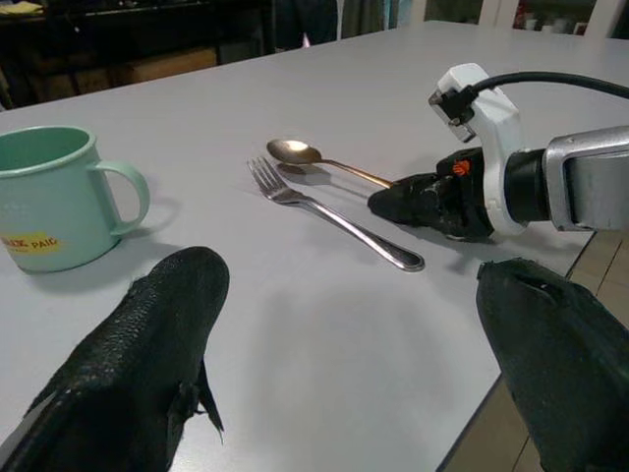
Query: Checking: how far is pixel [100, 238] from my camera right now? (in cm)
Result: About 28.6 cm.
Query: Please determine how far apart pixel [410, 218] and pixel [200, 216] are. (in cm)
Result: 16.9 cm or so.
Query: Depth of pixel [410, 218] from the viewer? (in cm)
Result: Estimated at 31.1 cm.
Query: Need depth of pixel [390, 282] from the camera. (in cm)
Result: Maybe 27.1 cm.
Query: pixel [462, 274] or pixel [591, 334] nearer to camera
Result: Closer: pixel [591, 334]
Query: Checking: how far is pixel [200, 216] from my camera right now? (in cm)
Result: 33.0 cm, roughly.
